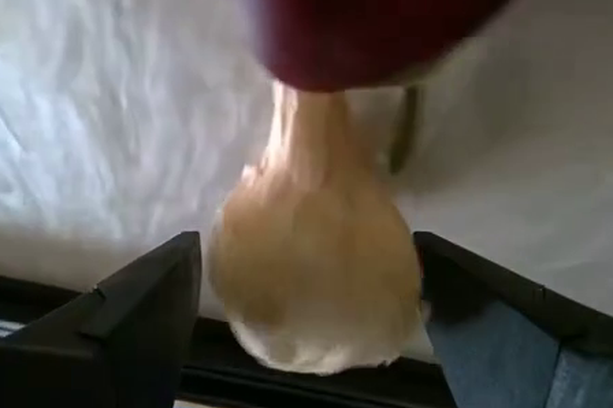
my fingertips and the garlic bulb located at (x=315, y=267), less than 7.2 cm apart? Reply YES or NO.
YES
